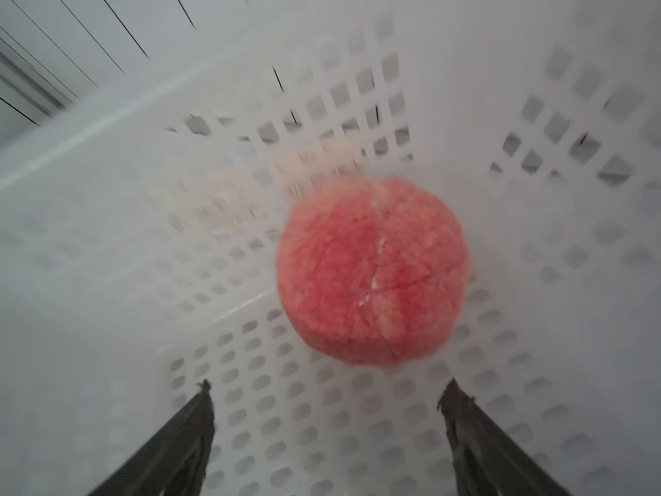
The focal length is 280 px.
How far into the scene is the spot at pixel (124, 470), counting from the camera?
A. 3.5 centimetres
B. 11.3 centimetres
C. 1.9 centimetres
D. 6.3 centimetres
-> D
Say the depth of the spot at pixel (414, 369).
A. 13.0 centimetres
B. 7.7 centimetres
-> A
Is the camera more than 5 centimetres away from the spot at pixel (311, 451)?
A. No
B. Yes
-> B
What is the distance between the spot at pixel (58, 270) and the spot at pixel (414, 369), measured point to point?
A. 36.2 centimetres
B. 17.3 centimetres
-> B
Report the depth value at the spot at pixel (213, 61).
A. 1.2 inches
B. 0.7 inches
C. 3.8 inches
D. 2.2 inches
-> C
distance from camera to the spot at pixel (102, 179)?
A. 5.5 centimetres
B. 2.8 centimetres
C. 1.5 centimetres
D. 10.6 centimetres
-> D
